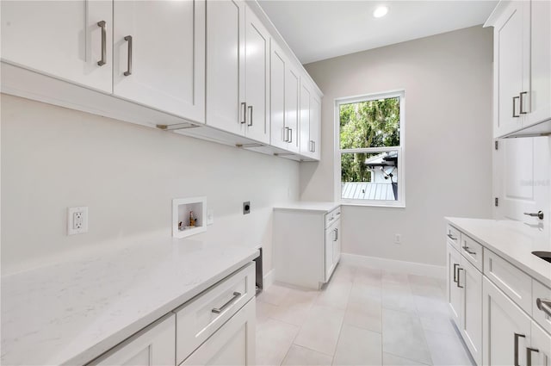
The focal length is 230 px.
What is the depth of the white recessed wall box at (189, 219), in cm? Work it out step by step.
Edge pixels: (189, 197), (189, 235)
Real size ≈ 26.3 cm
Size in pixels = 235 - 197 = 38 px
Distance = focal length × real size / size in pixels = 230 × 26.3 / 38 = 159.2 cm
